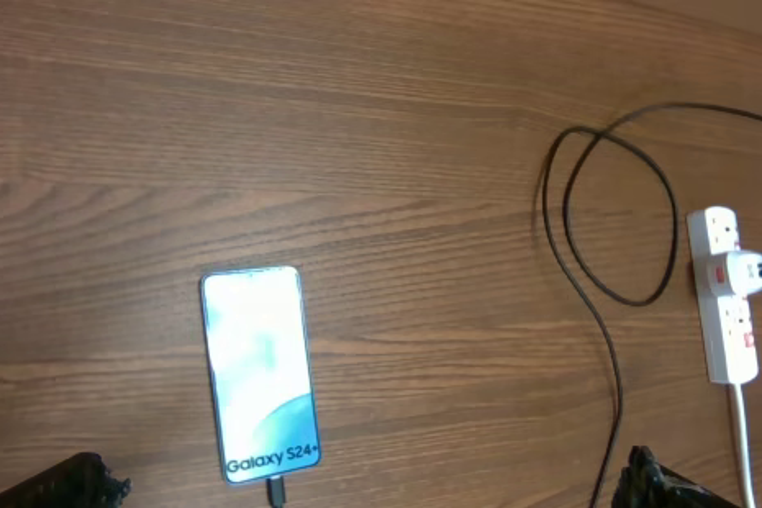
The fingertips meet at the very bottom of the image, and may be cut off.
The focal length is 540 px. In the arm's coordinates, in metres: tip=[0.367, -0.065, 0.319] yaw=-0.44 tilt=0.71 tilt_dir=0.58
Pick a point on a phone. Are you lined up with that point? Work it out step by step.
Phone: at (251, 297)
Going straight down, the gripper lands at: (185, 392)
Offset right in the picture: about 0.044 m
Offset up in the picture: about 0.073 m
Picture right, in the arm's axes = (cos(yaw), sin(yaw)) = (cos(-0.44), sin(-0.44)) = (0.905, -0.426)
Picture up, in the arm's axes = (-sin(yaw), cos(yaw)) = (0.426, 0.905)
Move = offset right * picture right + offset up * picture up = 0.044 * (0.905, -0.426) + 0.073 * (0.426, 0.905) = (0.071, 0.047) m
Goal = tip + move = (0.367, -0.065) + (0.071, 0.047) = (0.438, -0.018) m
Length of the move = sqrt(0.071^2 + 0.047^2) = 0.085 m
Lined up (within 0.02 m)? 0.085 >= 0.02, so no
